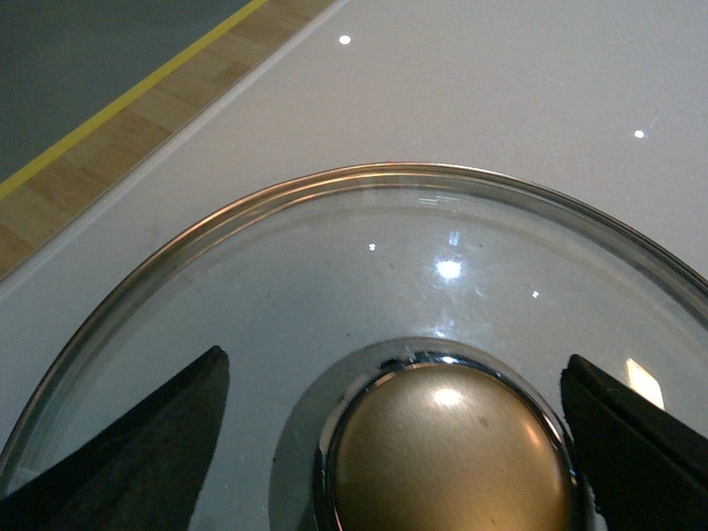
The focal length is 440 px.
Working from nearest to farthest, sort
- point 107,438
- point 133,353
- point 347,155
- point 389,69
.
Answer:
point 107,438 < point 133,353 < point 347,155 < point 389,69

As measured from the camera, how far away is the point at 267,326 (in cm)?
15.6

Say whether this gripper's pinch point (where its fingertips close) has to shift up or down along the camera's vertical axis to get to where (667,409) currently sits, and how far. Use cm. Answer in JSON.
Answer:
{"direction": "down", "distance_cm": 2.2}

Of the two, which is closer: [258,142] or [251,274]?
[251,274]

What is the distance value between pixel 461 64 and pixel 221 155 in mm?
139

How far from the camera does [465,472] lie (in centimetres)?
7.2

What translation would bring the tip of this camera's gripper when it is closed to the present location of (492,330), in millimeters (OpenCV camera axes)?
(39, -1, 50)

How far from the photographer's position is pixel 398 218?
0.178m

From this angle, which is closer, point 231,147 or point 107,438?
point 107,438

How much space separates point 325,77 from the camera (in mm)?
236

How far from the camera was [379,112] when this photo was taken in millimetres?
219

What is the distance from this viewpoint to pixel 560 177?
18.9 centimetres

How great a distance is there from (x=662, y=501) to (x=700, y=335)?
0.334 ft

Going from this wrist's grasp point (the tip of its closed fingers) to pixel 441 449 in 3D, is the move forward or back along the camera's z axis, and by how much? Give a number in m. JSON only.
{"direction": "back", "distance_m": 0.029}

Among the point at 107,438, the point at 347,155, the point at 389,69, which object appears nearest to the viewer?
the point at 107,438

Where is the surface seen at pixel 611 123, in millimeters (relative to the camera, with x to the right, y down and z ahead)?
(125, -72, 211)

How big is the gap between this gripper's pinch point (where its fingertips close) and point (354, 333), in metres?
0.052

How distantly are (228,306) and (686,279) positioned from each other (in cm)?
16.2

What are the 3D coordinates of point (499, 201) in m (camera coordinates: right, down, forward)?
(0.060, -0.029, 0.181)

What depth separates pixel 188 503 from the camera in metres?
0.085

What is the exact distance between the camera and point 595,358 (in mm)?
146

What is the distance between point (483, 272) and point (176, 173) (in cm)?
14.0

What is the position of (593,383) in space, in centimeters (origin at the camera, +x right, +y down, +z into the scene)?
(4.8, 2.2, 8.8)

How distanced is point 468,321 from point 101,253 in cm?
14.5

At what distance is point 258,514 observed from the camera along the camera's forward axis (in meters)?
0.119

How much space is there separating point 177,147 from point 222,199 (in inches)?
1.77
